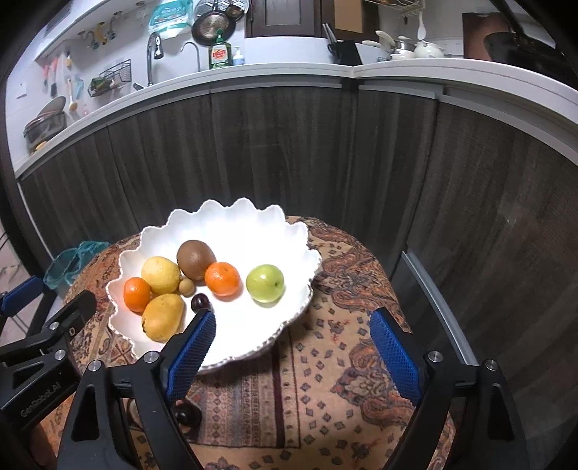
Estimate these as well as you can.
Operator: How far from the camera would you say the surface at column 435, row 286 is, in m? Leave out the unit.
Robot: 0.359
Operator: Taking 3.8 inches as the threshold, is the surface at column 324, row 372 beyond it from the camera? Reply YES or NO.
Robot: YES.
